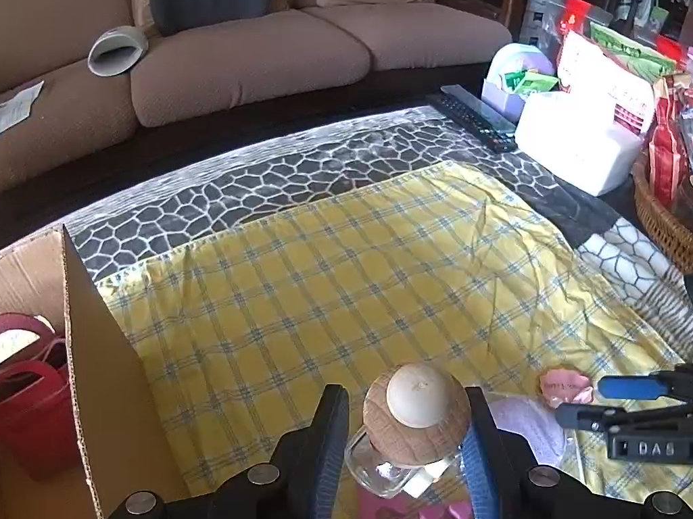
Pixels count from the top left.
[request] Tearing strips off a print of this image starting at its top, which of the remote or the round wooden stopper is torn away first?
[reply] the remote
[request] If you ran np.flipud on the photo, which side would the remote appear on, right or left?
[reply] right
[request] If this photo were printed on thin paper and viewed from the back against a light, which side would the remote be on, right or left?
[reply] left
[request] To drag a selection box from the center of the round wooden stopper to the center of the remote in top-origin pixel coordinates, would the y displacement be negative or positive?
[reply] negative
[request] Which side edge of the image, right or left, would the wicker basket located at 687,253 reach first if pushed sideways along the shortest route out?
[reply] right
